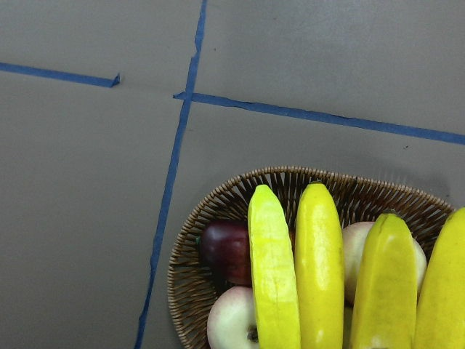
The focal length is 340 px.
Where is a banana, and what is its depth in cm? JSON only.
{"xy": [318, 259], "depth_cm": 27.0}
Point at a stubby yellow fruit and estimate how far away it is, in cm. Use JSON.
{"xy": [272, 258], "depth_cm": 26.1}
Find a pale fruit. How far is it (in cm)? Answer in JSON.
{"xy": [231, 323], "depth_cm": 29.0}
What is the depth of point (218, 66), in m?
0.379
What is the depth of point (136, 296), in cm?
37.9
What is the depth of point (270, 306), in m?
0.251
